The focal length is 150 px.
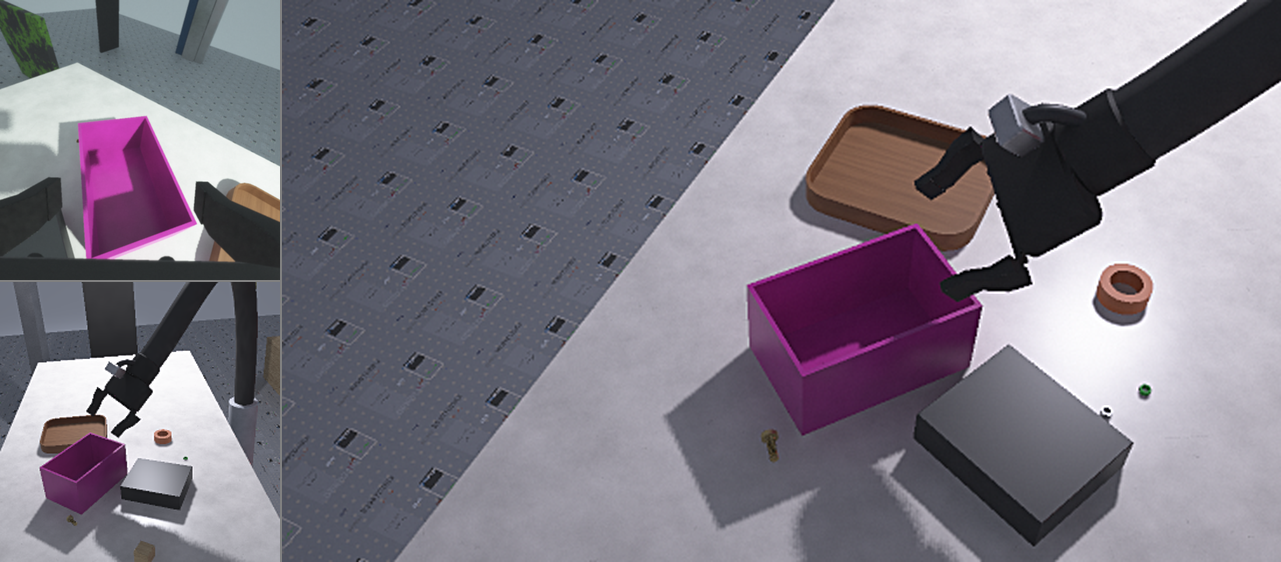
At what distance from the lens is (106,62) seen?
2445 millimetres

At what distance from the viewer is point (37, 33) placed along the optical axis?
1.28 meters

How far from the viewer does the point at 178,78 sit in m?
2.39

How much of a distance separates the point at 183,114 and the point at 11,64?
2.39 m

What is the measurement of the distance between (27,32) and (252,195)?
1939mm

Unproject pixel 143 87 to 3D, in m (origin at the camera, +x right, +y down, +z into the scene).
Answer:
(0.051, -0.737, 2.096)

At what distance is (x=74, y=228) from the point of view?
8.57 inches

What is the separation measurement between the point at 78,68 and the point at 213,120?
5.684 ft

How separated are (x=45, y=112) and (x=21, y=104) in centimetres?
6.5

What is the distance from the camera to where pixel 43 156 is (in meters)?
0.29

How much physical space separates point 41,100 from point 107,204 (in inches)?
12.48

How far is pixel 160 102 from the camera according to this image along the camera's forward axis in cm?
191.6

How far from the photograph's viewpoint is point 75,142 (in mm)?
314

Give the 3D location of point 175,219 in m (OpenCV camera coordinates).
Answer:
(0.048, 0.108, 0.200)

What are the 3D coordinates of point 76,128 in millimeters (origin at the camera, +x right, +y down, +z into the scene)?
(-141, -25, 338)

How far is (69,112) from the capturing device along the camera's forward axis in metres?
0.37

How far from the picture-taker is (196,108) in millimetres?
1935
